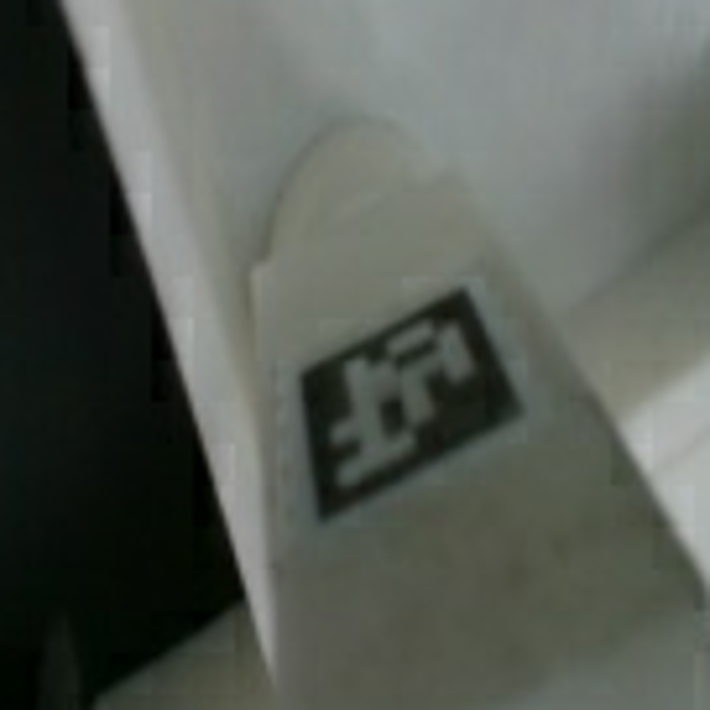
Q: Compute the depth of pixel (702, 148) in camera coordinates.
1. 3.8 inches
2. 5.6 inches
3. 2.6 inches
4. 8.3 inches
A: 2
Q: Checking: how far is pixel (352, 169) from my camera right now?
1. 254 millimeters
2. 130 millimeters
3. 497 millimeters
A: 2
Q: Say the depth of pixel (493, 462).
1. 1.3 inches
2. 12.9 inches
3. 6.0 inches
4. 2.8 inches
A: 4
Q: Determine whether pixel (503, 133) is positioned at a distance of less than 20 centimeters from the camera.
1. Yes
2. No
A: 1
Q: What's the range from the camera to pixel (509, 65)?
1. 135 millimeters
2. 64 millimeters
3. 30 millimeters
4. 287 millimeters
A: 1
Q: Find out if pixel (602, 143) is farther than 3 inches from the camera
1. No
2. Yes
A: 2
